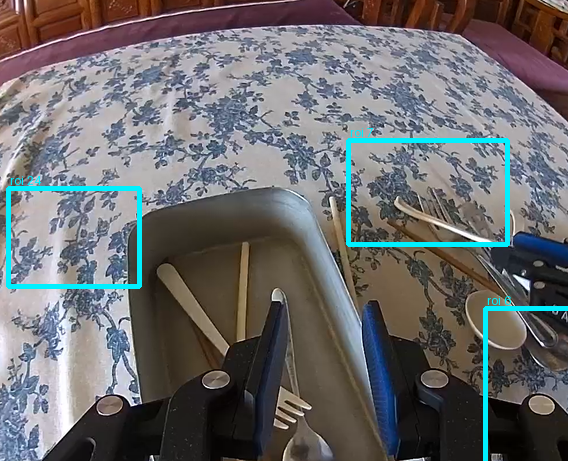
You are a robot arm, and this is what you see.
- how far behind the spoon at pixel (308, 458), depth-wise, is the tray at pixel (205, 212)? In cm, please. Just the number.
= 6.8
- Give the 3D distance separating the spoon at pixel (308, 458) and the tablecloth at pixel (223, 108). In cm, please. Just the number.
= 36.9
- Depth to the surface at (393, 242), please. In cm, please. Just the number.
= 28.5
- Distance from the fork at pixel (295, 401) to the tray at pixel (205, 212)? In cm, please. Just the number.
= 13.8
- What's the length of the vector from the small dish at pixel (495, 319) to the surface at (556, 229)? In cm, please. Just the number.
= 16.4
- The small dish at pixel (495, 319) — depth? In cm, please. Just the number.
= 22.8
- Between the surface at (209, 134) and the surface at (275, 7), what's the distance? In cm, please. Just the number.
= 88.6
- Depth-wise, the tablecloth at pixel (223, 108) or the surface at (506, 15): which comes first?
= tablecloth at pixel (223, 108)
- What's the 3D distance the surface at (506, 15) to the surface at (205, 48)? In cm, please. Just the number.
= 146.6
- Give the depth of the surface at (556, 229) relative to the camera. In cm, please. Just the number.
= 29.9
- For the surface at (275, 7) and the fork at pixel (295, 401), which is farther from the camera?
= surface at (275, 7)
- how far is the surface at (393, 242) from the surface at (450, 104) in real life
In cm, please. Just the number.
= 28.2
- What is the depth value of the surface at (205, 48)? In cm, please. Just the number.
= 52.3
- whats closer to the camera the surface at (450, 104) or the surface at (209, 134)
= surface at (209, 134)
